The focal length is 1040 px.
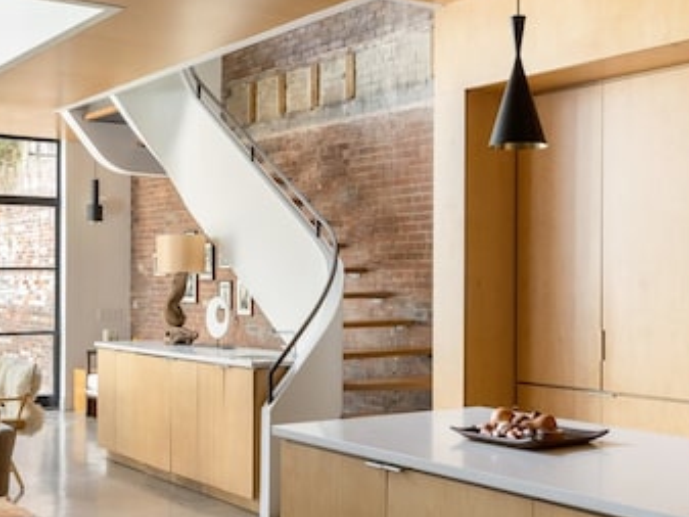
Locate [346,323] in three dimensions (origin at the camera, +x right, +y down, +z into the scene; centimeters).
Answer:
(1, 47, 741)

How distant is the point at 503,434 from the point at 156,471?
17.6ft

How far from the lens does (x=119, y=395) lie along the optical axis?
882 cm

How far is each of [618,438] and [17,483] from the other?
17.7ft

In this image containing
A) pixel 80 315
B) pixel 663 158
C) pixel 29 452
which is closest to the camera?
pixel 663 158

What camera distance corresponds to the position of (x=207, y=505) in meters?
7.29

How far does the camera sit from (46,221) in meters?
12.5

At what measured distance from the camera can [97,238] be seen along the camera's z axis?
12.5m

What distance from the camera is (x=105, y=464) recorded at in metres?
8.84

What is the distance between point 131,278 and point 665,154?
848cm

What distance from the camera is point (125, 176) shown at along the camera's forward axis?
12.7m

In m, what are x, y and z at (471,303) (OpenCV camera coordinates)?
(0.73, 0.26, 6.03)

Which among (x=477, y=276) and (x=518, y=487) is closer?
(x=518, y=487)

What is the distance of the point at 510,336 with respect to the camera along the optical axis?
6.21 m

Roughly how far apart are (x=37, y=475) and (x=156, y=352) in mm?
1375

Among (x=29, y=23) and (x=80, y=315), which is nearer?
(x=29, y=23)

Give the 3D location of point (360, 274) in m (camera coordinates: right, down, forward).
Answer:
(0.13, 0.13, 8.43)

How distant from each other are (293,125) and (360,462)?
245 inches

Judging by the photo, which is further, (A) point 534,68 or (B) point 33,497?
(B) point 33,497

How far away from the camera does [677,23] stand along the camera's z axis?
489cm

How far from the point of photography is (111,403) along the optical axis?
893cm

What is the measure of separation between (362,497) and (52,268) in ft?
31.5

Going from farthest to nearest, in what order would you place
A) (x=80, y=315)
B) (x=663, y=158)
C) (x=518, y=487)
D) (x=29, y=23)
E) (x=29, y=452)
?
(x=80, y=315) → (x=29, y=452) → (x=29, y=23) → (x=663, y=158) → (x=518, y=487)
